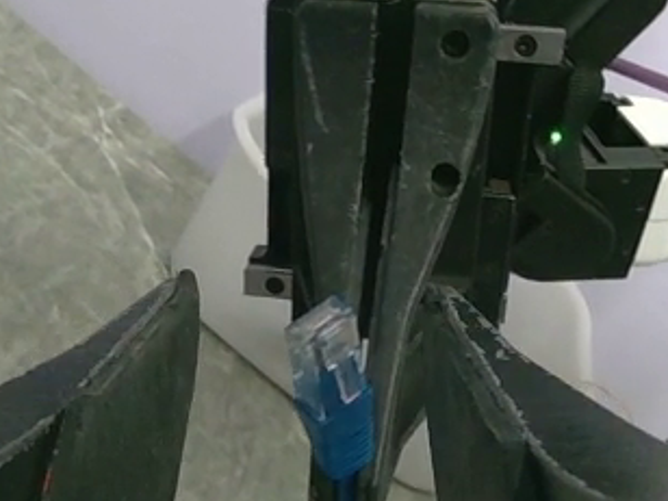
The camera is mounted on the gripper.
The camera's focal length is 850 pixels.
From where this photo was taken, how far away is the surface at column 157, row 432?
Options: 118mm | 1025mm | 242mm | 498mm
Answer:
118mm
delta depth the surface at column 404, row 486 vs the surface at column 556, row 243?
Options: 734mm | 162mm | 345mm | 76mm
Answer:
345mm
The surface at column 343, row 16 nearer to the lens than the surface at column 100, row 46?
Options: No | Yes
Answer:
Yes
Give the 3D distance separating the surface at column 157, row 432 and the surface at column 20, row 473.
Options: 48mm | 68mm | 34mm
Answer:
48mm
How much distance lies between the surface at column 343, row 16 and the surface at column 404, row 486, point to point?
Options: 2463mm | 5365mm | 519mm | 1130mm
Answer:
519mm
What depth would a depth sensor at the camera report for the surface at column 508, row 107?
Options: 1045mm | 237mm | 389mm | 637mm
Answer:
237mm
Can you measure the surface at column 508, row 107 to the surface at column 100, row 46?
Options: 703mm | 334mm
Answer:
703mm
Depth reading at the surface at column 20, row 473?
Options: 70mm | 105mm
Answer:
70mm
